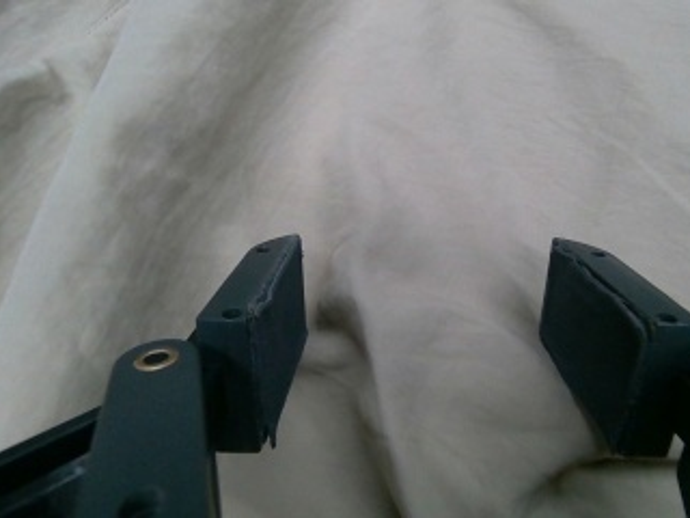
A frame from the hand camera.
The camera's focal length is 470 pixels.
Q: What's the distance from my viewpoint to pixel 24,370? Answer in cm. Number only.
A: 14.4
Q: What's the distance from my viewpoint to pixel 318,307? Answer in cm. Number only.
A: 13.8
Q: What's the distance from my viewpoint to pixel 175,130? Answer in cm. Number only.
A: 16.7
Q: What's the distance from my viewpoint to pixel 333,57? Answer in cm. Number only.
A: 18.0
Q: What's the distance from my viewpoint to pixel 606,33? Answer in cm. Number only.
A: 16.3
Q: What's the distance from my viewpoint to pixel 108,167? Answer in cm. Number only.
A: 16.2
